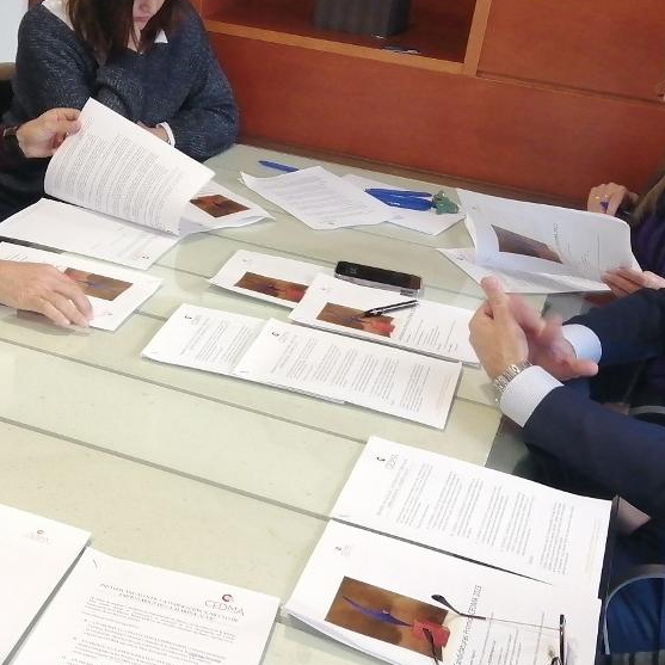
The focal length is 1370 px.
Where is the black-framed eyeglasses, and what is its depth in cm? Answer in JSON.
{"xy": [555, 657], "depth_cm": 115.8}
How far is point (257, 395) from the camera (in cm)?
151.9
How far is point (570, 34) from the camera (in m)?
2.305
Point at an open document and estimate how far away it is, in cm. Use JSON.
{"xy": [309, 363], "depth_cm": 158.4}
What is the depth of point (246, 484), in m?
1.358
